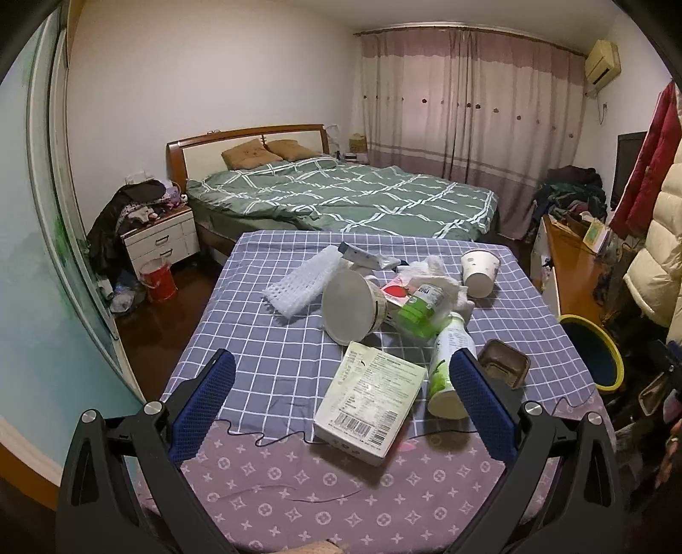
**From this vantage point, how far off is point (193,272)? (Unit: centimetres)**
That's 188 cm.

**Please identify which of point (295,65) and point (174,135) is nearest the camera.**
Closer: point (174,135)

**which of point (273,168) and point (456,461) does the camera see from farther away**
It's point (273,168).

**whats closer to the camera point (440,218) or point (273,244)**
I'd say point (273,244).

**Determine the distance from point (273,168) to point (456,461). (Unit: centimetres)**
Straight line: 230 cm.

**Could you tell me how far apart point (193,272) and point (295,65) really are? (Unit: centimetres)**
Approximately 248 cm.

